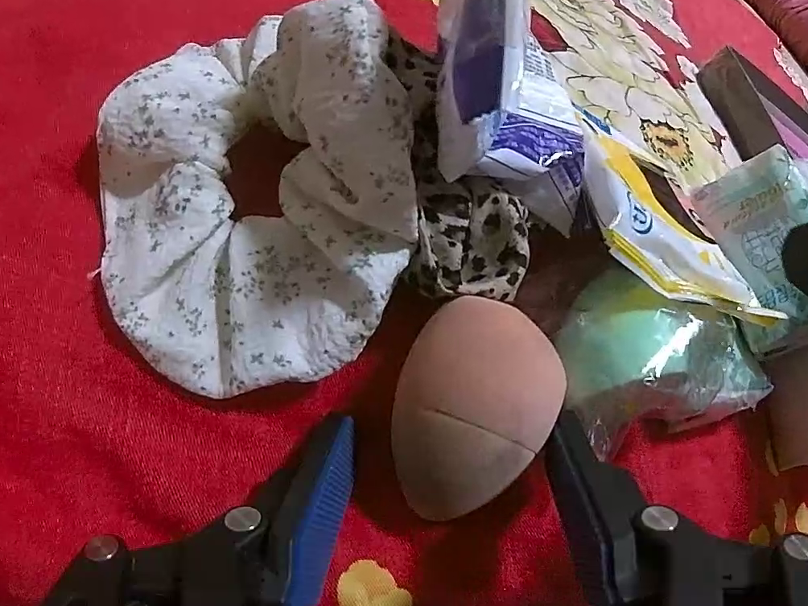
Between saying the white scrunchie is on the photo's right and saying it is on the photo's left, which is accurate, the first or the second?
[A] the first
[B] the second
B

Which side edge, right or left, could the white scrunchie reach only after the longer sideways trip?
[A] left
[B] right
B

